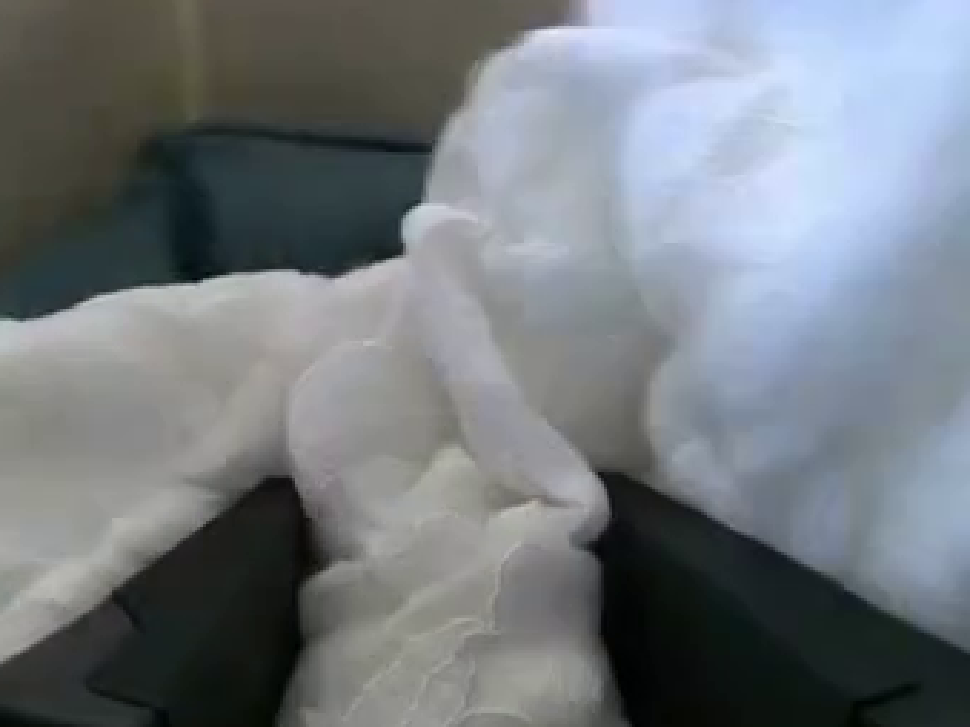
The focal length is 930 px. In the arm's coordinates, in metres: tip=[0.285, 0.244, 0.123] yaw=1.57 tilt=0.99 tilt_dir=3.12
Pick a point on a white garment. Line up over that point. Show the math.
White garment: at (799, 287)
Spot straight below the gripper: (433, 519)
Gap right in the image ≈ 0.029 m
Gap up in the image ≈ 0.002 m
Image right, in the arm's axes = (cos(yaw), sin(yaw)) = (cos(1.57), sin(1.57)) = (0.001, 1.000)
Image up, in the arm's axes = (-sin(yaw), cos(yaw)) = (-1.000, 0.001)
Move = gap right · image right + gap up · image up = 0.029 · (0.001, 1.000) + 0.002 · (-1.000, 0.001) = (-0.002, 0.029) m
Goal = tip + move = (0.285, 0.244) + (-0.002, 0.029) = (0.283, 0.273) m
Distance to move = √((-0.002)² + 0.029²) = 0.029 m
Lined up to begin with (within 0.02 m)? 0.029 ≥ 0.02, so no
